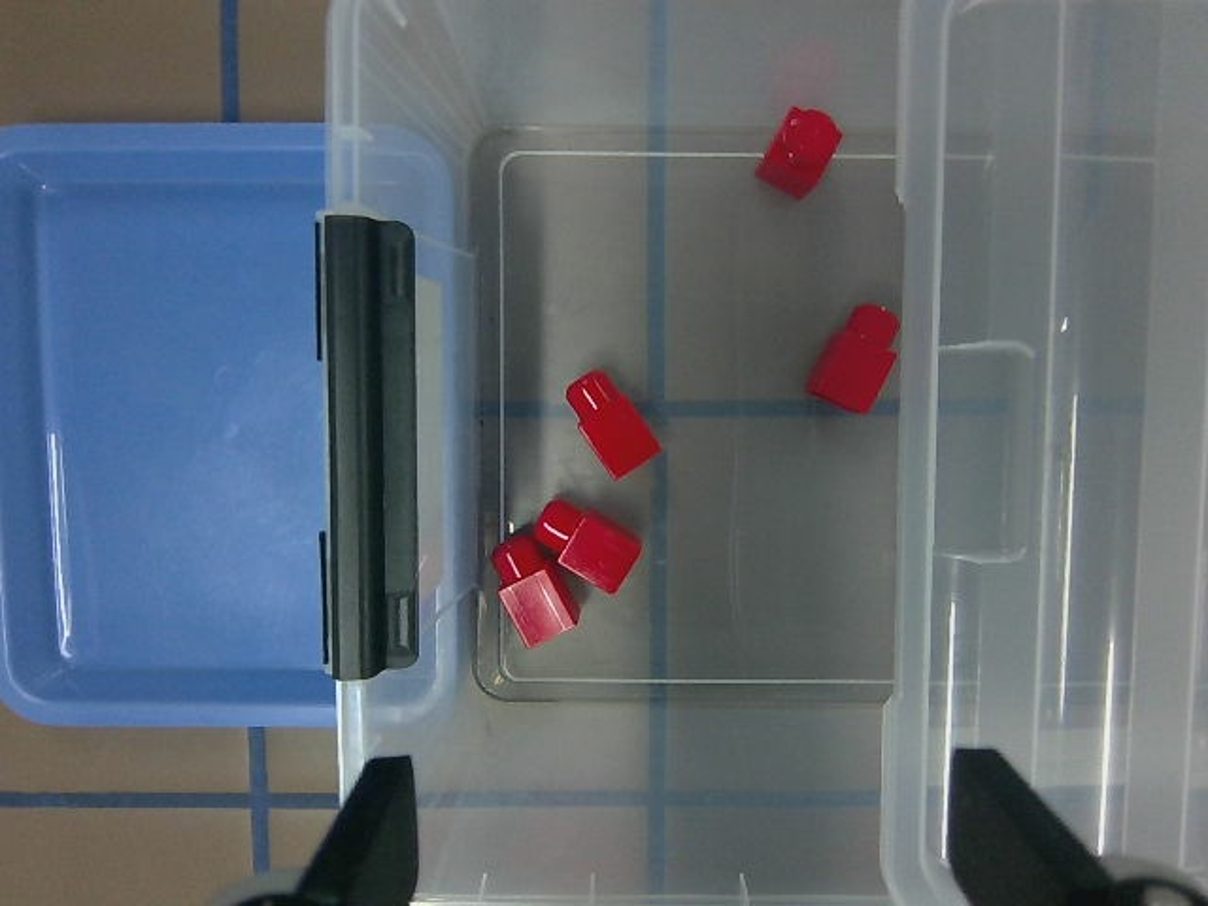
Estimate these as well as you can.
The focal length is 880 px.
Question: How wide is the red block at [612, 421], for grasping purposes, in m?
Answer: 0.032 m.

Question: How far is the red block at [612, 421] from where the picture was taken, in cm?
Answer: 46.6 cm.

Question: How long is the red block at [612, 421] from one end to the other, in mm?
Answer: 60 mm.

